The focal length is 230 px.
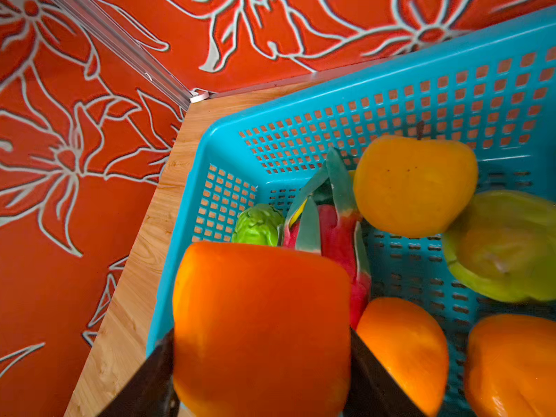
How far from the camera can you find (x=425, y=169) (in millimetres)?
154

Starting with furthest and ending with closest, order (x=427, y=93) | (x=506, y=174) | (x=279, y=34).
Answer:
(x=279, y=34), (x=506, y=174), (x=427, y=93)

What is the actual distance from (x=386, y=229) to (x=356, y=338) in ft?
0.373

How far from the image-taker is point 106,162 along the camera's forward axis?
0.465 metres

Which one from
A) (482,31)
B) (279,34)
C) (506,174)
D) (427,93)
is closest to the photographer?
(482,31)

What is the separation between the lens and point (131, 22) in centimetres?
40.5

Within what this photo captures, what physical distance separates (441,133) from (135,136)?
0.558m

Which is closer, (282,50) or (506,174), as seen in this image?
(506,174)

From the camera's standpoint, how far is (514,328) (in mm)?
151

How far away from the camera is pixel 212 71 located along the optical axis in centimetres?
46.4

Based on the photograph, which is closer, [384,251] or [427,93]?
[427,93]

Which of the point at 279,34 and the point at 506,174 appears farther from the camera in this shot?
the point at 279,34

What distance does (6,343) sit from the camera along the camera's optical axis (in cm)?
38.0

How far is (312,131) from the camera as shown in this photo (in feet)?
0.824

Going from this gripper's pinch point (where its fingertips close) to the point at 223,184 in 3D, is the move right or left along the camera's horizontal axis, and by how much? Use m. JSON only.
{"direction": "left", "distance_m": 0.063}

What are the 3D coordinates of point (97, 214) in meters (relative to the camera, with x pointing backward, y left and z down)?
(-0.464, 0.381, 0.012)

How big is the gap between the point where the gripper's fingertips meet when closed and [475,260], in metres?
0.133

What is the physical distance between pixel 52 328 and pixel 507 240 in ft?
2.200

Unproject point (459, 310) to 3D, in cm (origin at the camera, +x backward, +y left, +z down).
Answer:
(-20.3, -14.6, 7.7)

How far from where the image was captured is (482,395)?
0.482 feet

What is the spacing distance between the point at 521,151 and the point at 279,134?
0.694ft

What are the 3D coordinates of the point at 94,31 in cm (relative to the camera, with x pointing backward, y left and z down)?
(-40.9, 35.0, -31.6)

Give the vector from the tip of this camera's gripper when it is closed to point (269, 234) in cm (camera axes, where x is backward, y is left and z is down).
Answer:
(-15.6, 0.2, -2.3)

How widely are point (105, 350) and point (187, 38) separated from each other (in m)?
0.565

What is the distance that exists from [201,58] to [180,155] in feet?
0.612

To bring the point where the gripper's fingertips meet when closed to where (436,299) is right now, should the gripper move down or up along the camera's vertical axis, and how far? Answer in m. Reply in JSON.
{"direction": "down", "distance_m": 0.024}

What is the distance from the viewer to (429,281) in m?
0.216
